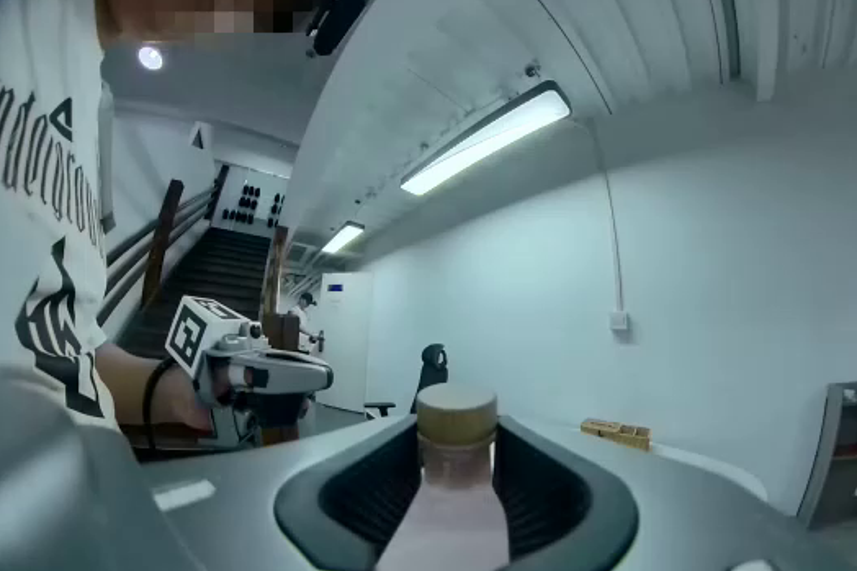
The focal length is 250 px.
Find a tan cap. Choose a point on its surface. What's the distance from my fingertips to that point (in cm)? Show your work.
Where the fingertips would meet: at (443, 415), depth ≈ 10.7 cm
Tan cap: at (453, 413), depth ≈ 9.3 cm
Forward = object depth - fingertip depth = 9.3 - 10.7 = -1.4 cm
Right of the fingertips ≈ 0.5 cm
Down from the fingertips ≈ -0.7 cm
Distance = √(forward² + right² + down²) = √((-1.4)² + 0.5² + (-0.7)²) = 1.6 cm
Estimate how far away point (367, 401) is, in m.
3.251
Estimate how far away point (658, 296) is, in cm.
101.9
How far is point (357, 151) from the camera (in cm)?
179.7
